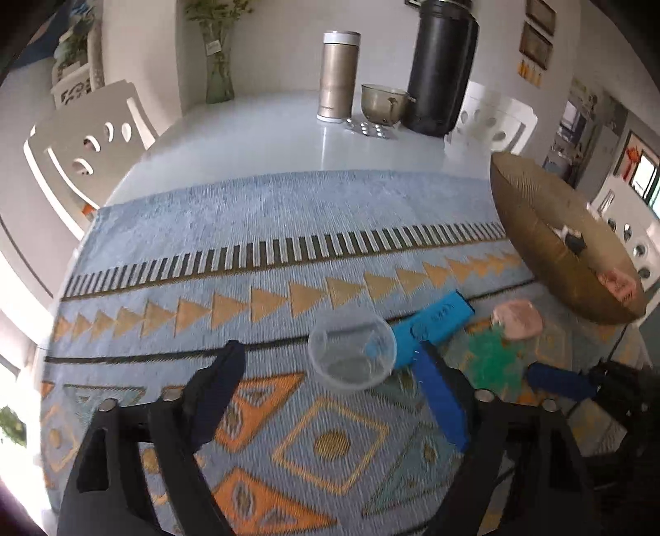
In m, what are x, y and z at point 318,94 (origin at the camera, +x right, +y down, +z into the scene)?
(-0.027, -0.553, 0.631)

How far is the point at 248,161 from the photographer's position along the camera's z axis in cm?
28.8

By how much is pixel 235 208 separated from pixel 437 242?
0.19 meters

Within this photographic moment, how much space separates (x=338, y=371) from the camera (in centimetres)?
13.4

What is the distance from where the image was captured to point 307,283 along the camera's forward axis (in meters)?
0.17

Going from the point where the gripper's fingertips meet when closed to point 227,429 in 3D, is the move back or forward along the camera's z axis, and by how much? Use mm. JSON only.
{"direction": "back", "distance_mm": 24}

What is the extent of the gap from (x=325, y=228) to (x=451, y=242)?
0.386 ft

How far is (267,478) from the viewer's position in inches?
3.62

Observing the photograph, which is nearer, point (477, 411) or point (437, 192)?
point (477, 411)

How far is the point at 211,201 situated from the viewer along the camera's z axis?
0.744 feet

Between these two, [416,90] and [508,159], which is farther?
[416,90]

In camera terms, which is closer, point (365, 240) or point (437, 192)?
point (365, 240)

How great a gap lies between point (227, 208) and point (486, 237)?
26.4 centimetres

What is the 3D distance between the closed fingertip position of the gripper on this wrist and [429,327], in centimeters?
6.3

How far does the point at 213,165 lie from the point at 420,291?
0.918 feet

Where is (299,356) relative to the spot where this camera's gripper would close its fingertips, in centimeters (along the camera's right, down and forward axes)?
(-1.6, 1.1, 0.8)

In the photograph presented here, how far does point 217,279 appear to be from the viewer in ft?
0.55

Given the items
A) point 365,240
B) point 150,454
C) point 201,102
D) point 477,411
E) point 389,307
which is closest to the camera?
point 477,411

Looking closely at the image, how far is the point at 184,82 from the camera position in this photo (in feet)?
1.49

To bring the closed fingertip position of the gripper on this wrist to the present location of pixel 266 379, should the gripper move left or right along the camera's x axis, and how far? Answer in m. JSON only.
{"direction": "left", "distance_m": 0.033}

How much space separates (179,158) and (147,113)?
0.39 meters

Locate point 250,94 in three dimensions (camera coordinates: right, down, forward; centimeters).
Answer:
(-24.3, -57.3, 62.6)

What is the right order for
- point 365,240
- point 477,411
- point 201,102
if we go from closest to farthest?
point 477,411 < point 365,240 < point 201,102

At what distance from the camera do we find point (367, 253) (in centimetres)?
19.5

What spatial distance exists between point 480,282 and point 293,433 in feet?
0.59

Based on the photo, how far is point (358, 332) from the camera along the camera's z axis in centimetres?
15.0

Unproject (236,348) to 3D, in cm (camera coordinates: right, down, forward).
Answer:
(-3.8, 3.1, 9.8)
